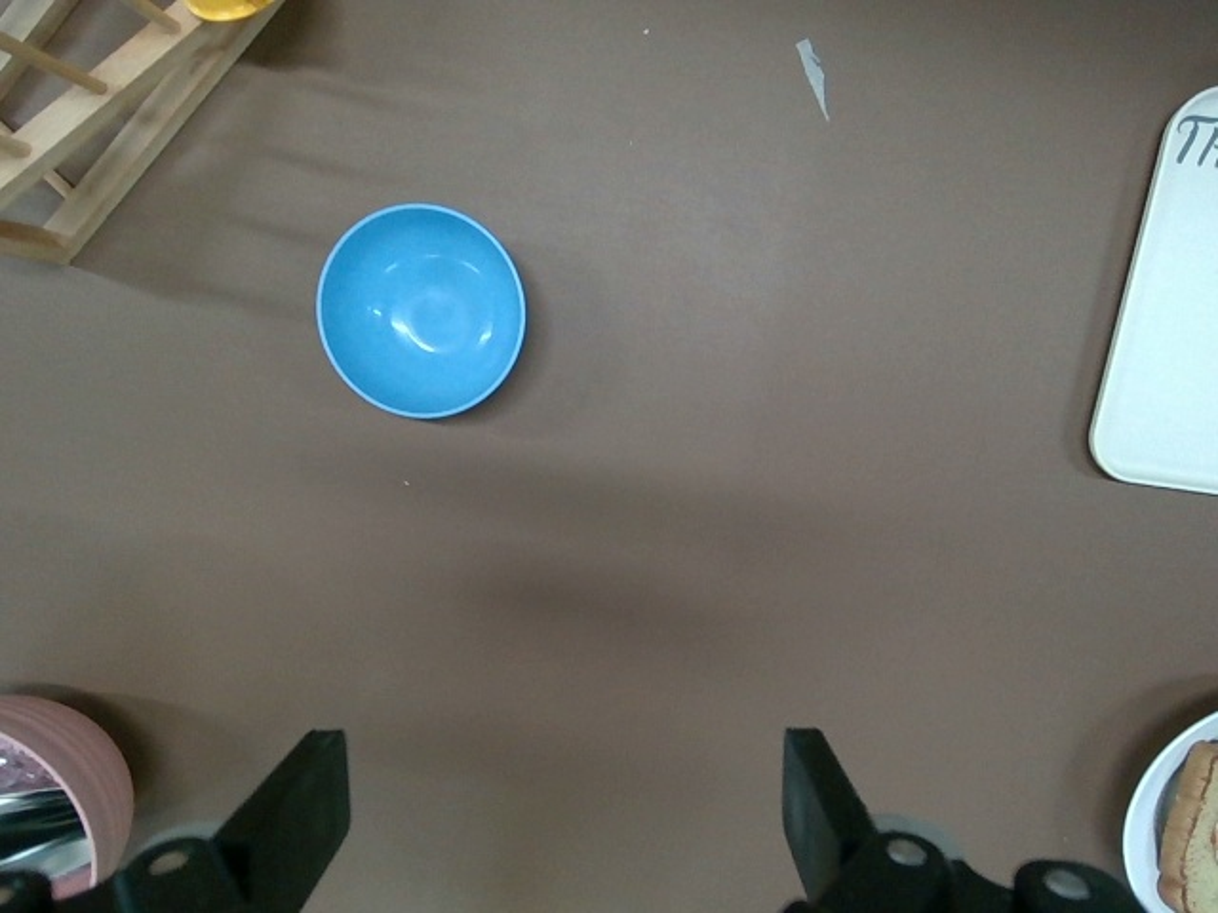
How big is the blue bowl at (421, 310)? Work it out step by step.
Actual size ≈ 13.8 cm
Edge pixels: (421, 204), (421, 419)
Apparent size = 419 − 204 = 215 px
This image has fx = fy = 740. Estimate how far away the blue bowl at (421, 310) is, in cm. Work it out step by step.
Distance = focal length × actual size ÷ apparent size = 740 × 13.8 ÷ 215 = 47.5 cm
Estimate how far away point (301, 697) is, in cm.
56.8
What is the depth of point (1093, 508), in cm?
52.7
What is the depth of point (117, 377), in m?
0.531
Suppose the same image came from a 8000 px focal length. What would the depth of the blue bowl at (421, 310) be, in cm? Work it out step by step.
Distance = focal length × actual size ÷ apparent size = 8000 × 13.8 ÷ 215 = 513.5 cm
